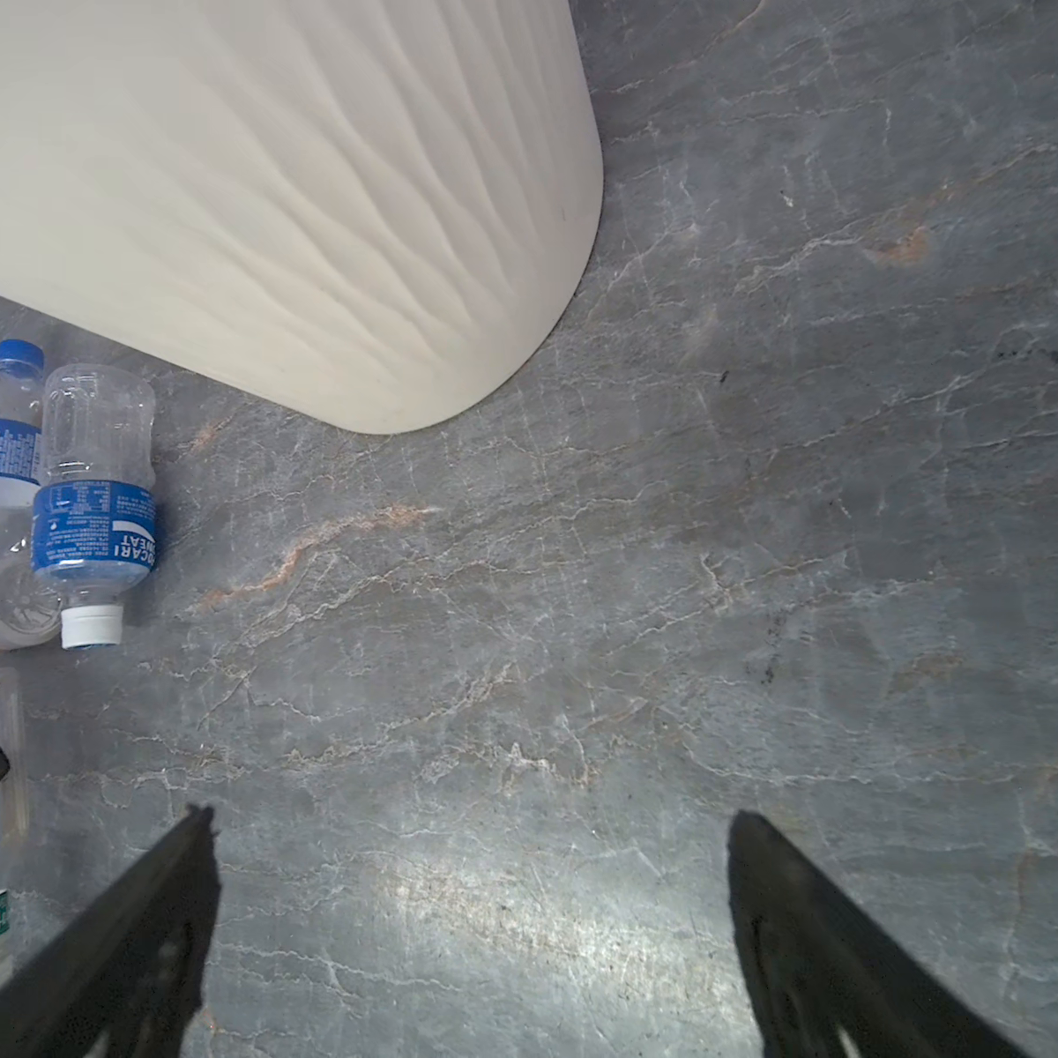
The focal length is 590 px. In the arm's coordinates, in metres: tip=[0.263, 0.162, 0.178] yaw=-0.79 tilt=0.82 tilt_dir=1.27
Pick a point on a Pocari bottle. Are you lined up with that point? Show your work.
Pocari bottle: pixel (93, 509)
Going straight down, the gripper lands at: (651, 731)
Offset right in the picture: about -0.298 m
Offset up in the picture: about 0.108 m
Picture right, in the arm's axes = (cos(yaw), sin(yaw)) = (cos(-0.79), sin(-0.79)) = (0.704, -0.710)
Picture up, in the arm's axes = (-sin(yaw), cos(yaw)) = (0.710, 0.704)
Move = offset right * picture right + offset up * picture up = -0.298 * (0.704, -0.710) + 0.108 * (0.710, 0.704) = (-0.133, 0.288) m
Goal = tip + move = (0.263, 0.162) + (-0.133, 0.288) = (0.130, 0.450) m
Length of the move = sqrt((-0.133)^2 + 0.288^2) = 0.317 m
Lined up (within 0.02 m)? 0.317 >= 0.02, so no
